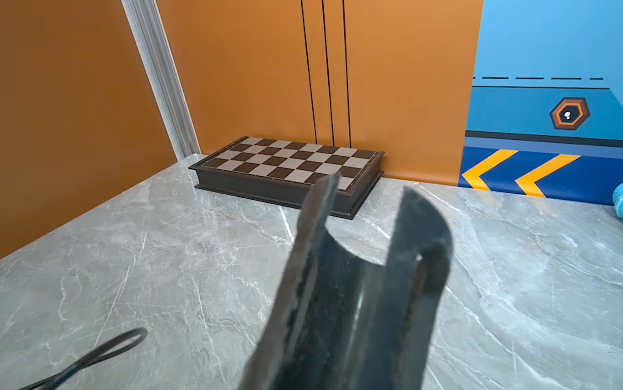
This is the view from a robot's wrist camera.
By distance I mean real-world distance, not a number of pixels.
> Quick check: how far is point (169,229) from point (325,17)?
My estimate is 0.392m.
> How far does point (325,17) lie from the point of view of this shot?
Depth: 0.511m.
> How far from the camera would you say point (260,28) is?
Approximately 0.572m.
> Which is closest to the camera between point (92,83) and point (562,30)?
Point (562,30) is closer to the camera.
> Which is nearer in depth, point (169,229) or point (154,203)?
That's point (169,229).
